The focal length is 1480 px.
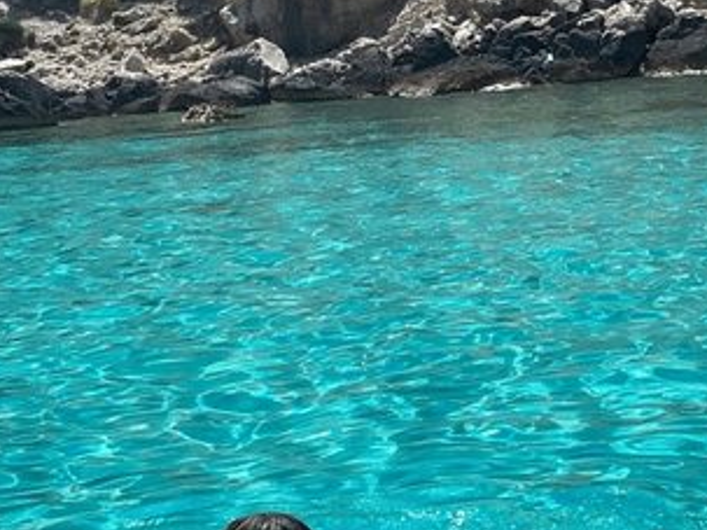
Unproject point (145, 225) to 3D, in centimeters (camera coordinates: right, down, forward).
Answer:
(-231, -45, 1672)

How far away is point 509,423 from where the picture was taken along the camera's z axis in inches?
310

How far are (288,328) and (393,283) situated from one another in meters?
1.61

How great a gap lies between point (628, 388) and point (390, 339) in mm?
2162

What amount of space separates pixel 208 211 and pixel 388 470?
34.5ft

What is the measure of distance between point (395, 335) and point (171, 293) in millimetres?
2871

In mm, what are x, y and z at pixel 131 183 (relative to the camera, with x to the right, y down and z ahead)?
(-3148, -1172, 21348)

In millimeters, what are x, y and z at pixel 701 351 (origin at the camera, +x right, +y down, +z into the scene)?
(2104, 523, 8924)

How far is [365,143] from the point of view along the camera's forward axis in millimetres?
24782

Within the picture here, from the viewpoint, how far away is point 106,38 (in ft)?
147

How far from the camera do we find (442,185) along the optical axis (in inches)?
718

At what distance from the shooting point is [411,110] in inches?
1252

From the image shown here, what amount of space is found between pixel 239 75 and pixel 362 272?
27147 millimetres

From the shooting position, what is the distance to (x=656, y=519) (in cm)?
632

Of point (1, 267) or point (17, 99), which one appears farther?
point (17, 99)

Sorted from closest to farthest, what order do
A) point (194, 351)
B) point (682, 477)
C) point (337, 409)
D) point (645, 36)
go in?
point (682, 477) < point (337, 409) < point (194, 351) < point (645, 36)

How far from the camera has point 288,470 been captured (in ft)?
24.4

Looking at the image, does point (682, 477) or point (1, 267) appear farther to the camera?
point (1, 267)

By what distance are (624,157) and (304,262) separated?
7.33m

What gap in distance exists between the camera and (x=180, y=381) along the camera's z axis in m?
9.35

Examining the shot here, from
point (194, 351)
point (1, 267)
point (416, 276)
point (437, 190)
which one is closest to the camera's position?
point (194, 351)

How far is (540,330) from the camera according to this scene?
983 cm

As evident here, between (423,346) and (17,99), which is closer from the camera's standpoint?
(423,346)
